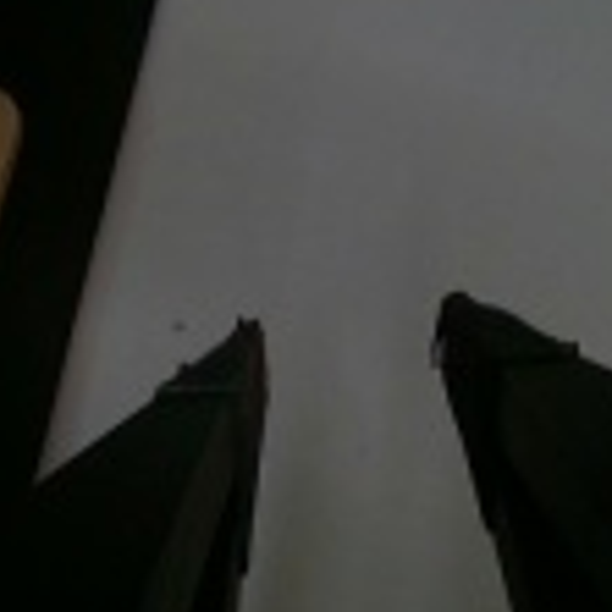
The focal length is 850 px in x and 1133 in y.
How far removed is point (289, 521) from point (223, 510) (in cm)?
7.6

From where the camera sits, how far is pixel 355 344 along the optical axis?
0.201 m

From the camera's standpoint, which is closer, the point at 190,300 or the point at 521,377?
the point at 521,377

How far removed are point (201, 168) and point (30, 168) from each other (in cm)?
4.0

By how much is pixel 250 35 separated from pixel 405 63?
0.041 meters

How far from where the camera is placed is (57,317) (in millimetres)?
193

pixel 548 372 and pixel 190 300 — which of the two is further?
pixel 190 300

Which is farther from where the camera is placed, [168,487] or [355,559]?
[355,559]

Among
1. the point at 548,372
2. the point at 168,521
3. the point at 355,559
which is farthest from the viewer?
the point at 355,559

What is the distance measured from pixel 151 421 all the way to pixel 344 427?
0.093m

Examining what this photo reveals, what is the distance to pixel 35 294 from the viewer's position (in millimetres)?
194

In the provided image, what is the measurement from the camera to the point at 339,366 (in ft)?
0.654

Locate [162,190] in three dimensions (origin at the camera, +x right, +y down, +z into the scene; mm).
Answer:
(-34, -21, 203)

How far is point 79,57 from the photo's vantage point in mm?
208

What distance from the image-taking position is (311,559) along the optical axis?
0.619 feet

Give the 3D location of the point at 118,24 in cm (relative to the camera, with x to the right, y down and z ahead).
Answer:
(-4.7, -5.3, 21.2)

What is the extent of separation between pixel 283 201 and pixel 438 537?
69 mm

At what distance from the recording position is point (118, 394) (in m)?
0.191

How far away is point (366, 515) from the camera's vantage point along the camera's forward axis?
0.192 m

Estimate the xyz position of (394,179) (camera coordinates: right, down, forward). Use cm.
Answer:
(2.2, -2.4, 21.2)

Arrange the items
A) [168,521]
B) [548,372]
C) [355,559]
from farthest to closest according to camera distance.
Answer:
[355,559]
[548,372]
[168,521]

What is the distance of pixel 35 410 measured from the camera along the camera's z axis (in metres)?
0.188

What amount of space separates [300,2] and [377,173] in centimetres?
4.1
